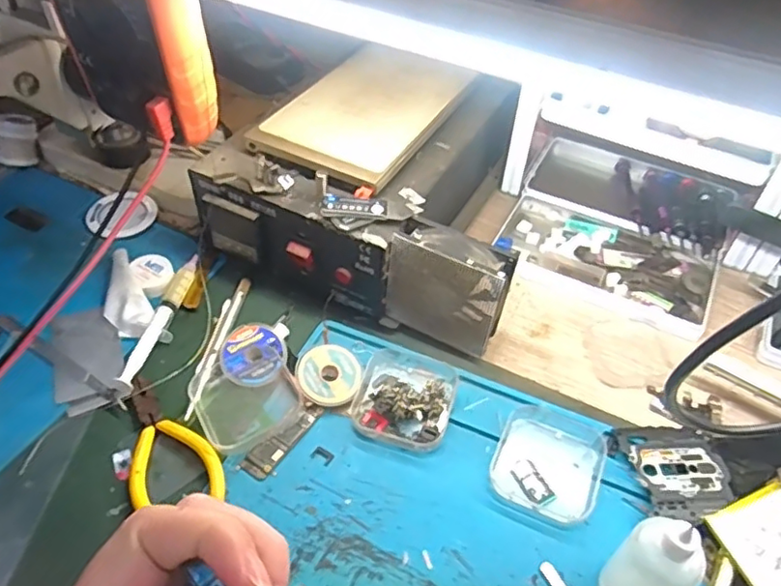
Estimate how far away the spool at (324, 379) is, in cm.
41.2
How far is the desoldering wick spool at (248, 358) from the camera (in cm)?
42.6
